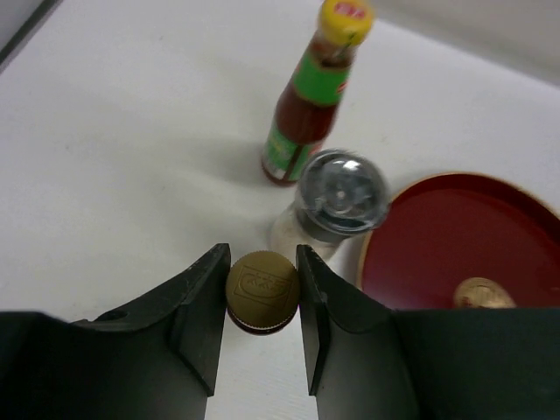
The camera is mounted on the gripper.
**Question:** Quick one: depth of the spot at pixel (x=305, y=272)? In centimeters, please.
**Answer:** Approx. 11.0 cm.

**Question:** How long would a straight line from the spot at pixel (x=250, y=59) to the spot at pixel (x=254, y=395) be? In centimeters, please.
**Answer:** Approx. 37.4 cm.

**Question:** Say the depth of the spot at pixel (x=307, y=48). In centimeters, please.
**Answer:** Approx. 23.2 cm.

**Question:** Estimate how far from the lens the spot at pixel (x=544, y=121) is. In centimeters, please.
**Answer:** Approx. 48.1 cm.

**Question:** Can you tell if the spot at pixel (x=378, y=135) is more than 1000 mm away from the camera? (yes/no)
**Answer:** No.

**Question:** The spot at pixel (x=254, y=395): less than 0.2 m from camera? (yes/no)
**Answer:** No.

